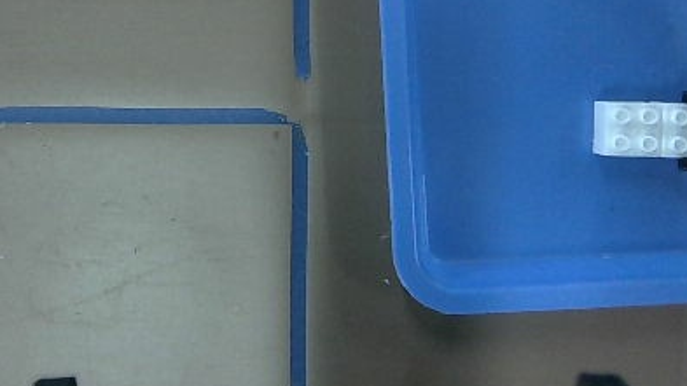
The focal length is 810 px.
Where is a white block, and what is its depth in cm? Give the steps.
Position in the image: (631, 130)
Edge pixels: (655, 102), (655, 156)
Apparent size = 156 - 102 = 54 px
Physical size ~ 3.2 cm
Depth = focal length * physical size / apparent size = 810 * 3.2 / 54 = 48.0 cm
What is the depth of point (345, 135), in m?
0.503
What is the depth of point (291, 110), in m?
0.504
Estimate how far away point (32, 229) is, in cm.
50.8
